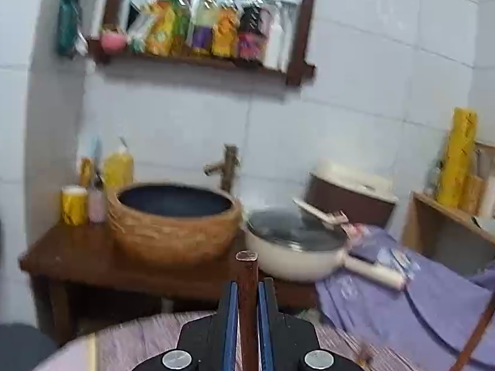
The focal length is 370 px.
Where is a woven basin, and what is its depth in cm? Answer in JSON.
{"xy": [172, 220], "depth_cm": 85.8}
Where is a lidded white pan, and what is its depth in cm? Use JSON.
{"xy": [297, 241], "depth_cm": 90.8}
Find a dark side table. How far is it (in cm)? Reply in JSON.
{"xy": [83, 259], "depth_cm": 88.7}
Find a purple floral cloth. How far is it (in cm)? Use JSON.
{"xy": [458, 313], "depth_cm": 80.3}
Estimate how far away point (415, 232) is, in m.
1.39
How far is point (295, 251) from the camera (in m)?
0.88
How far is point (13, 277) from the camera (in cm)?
88.5
